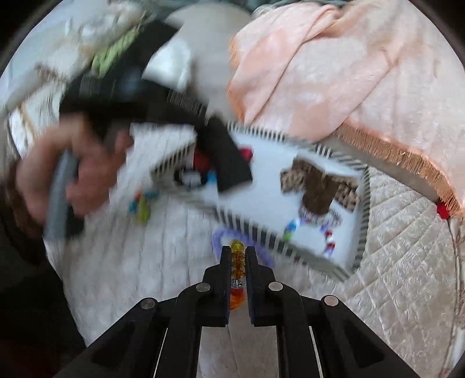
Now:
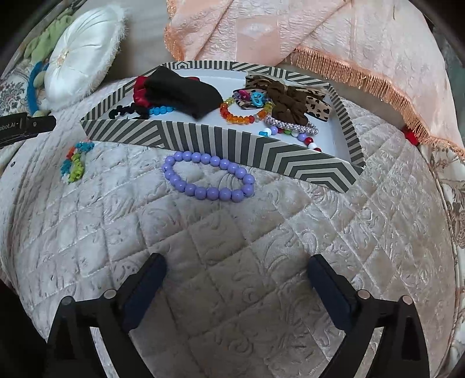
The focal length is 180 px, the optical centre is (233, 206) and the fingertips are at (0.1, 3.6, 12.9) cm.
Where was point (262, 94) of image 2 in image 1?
[303, 180]
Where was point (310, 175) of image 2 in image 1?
[317, 266]
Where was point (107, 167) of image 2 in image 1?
[169, 220]
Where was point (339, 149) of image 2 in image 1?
[353, 242]
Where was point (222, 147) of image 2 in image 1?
[257, 235]
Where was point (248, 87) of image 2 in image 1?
[294, 168]
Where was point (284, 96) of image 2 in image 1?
[319, 185]
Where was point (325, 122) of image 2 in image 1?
[350, 214]
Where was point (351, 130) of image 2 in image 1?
[366, 227]
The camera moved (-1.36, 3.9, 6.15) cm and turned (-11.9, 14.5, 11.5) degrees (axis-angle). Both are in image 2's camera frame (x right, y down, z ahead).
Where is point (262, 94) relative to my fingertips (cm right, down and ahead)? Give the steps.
In image 1: (303, 180)
Lens distortion: too large to triangulate
Depth by eye ≈ 20.8 cm
Right of the camera ≈ 3.9 cm
Down from the camera ≈ -15.1 cm
From the fingertips = (right, down, depth) - fingertips = (3.9, -15.1, 20.8) - (0.1, 3.6, 12.9) = (3.8, -18.7, 7.9) cm
Between the fingers? no
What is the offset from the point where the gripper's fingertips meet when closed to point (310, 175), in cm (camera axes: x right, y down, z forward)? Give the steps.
In image 1: (317, 266)
Lens distortion: too large to triangulate
Depth by eye ≈ 14.1 cm
Right of the camera ≈ 6.5 cm
Down from the camera ≈ -2.6 cm
From the fingertips = (right, down, depth) - fingertips = (6.5, -2.6, 14.1) - (0.1, 3.6, 12.9) = (6.4, -6.2, 1.2) cm
Between the fingers? no
